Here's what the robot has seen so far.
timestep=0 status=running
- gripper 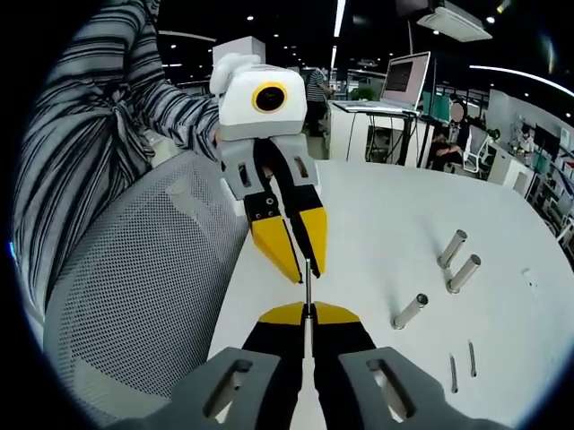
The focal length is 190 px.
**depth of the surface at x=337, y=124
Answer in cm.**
From the lens, the surface at x=337, y=124 is about 180.6 cm away.

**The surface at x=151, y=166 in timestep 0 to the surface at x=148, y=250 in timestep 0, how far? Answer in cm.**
A string stretched from the surface at x=151, y=166 in timestep 0 to the surface at x=148, y=250 in timestep 0 would measure 12.4 cm.

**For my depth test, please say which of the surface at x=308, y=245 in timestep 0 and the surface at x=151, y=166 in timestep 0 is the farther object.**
Of the surface at x=308, y=245 in timestep 0 and the surface at x=151, y=166 in timestep 0, the more distant from the viewpoint is the surface at x=151, y=166 in timestep 0.

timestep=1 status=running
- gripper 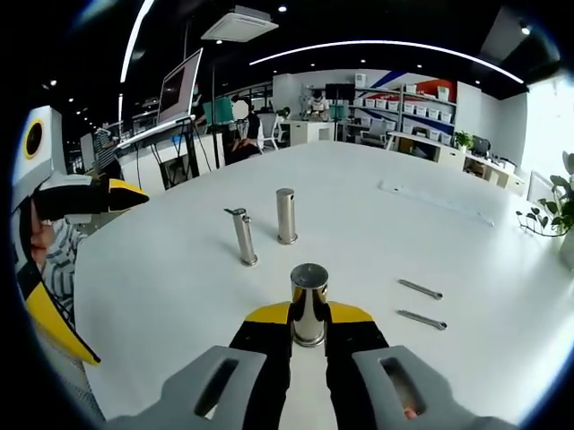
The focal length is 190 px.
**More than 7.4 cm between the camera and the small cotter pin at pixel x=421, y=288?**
yes

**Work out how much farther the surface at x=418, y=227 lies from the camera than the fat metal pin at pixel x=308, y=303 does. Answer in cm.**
The depth offset of the surface at x=418, y=227 relative to the fat metal pin at pixel x=308, y=303 is 15.4 cm.

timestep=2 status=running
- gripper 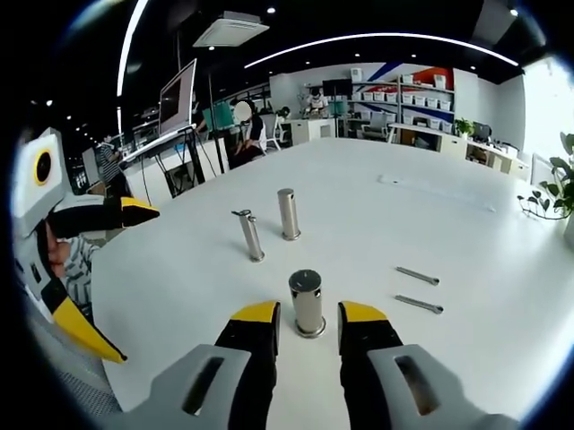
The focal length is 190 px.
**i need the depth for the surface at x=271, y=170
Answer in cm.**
The surface at x=271, y=170 sits 52.6 cm from the camera.

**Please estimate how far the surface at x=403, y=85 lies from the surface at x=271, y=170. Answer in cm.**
Measured point to point, the surface at x=403, y=85 and the surface at x=271, y=170 are 508.7 cm apart.

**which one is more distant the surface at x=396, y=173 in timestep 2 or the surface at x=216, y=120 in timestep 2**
In terms of distance to the camera, between the surface at x=396, y=173 in timestep 2 and the surface at x=216, y=120 in timestep 2 the larger belongs to the surface at x=216, y=120 in timestep 2.

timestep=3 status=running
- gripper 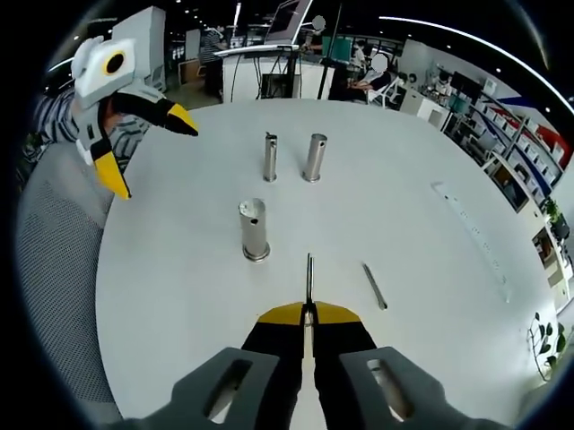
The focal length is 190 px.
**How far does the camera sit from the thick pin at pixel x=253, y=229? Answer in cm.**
From where the picture was taken, the thick pin at pixel x=253, y=229 is about 14.3 cm away.

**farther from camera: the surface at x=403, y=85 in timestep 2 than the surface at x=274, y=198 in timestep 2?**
yes

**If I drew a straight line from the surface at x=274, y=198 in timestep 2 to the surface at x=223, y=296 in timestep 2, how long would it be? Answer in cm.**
Taking depth into account, the surface at x=274, y=198 in timestep 2 and the surface at x=223, y=296 in timestep 2 are 22.5 cm apart.

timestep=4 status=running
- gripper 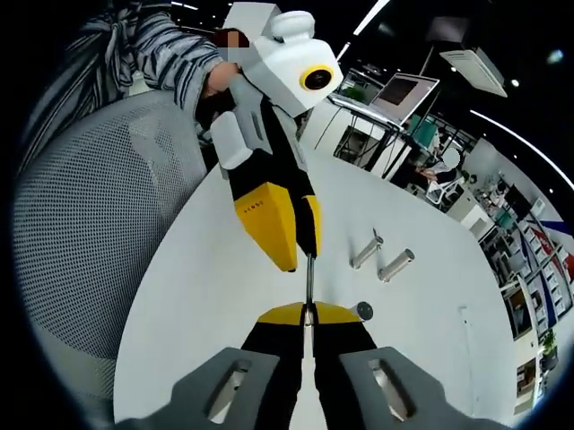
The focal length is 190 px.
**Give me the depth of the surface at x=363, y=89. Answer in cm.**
From where the picture was taken, the surface at x=363, y=89 is about 335.4 cm away.

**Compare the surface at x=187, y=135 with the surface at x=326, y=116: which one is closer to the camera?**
Of the surface at x=326, y=116 and the surface at x=187, y=135, the one nearer the lens is the surface at x=187, y=135.

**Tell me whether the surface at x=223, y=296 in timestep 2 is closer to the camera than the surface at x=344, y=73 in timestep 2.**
yes

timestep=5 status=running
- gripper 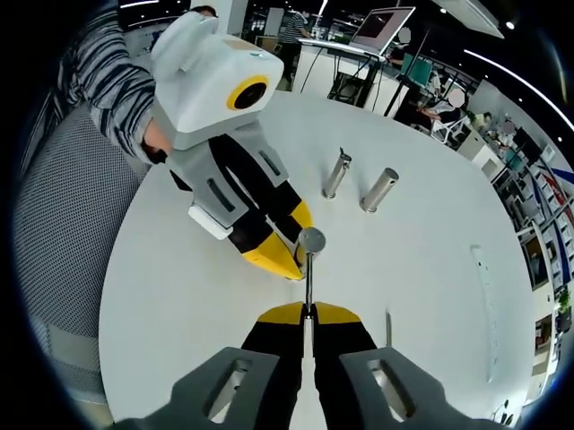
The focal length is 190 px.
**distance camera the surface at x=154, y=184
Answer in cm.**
Along the camera's viewing axis, the surface at x=154, y=184 is 19.9 cm out.

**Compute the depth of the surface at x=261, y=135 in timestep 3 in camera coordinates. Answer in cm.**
In camera coordinates, the surface at x=261, y=135 in timestep 3 has a depth of 32.7 cm.

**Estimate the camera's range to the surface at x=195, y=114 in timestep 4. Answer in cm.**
The picture puts the surface at x=195, y=114 in timestep 4 at a depth of 14.0 cm.

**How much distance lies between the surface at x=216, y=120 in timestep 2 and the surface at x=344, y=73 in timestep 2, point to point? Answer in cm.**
Taking depth into account, the surface at x=216, y=120 in timestep 2 and the surface at x=344, y=73 in timestep 2 are 463.7 cm apart.

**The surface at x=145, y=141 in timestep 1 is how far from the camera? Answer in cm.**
From where the picture was taken, the surface at x=145, y=141 in timestep 1 is about 40.6 cm away.

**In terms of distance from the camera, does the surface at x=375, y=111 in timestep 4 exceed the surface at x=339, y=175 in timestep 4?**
yes

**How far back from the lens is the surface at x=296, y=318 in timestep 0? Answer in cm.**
The estimated depth of the surface at x=296, y=318 in timestep 0 from the camera is 8.8 cm.

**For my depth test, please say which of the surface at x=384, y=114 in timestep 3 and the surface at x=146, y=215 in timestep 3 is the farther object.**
From the camera's viewpoint, the farther of the surface at x=384, y=114 in timestep 3 and the surface at x=146, y=215 in timestep 3 is the surface at x=384, y=114 in timestep 3.

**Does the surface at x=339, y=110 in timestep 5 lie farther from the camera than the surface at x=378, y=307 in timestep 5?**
yes

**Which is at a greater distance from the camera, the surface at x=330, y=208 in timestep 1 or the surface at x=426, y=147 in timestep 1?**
Comparing how far the surface at x=330, y=208 in timestep 1 and the surface at x=426, y=147 in timestep 1 are from the camera, the farther is the surface at x=426, y=147 in timestep 1.

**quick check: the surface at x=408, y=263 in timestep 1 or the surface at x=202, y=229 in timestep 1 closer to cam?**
In the comparison between the surface at x=408, y=263 in timestep 1 and the surface at x=202, y=229 in timestep 1, the closer to the camera is the surface at x=408, y=263 in timestep 1.

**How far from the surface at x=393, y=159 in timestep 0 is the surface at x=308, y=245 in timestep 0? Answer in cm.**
In the real scene, the surface at x=308, y=245 in timestep 0 and the surface at x=393, y=159 in timestep 0 are separated by 221.7 cm, point to point.

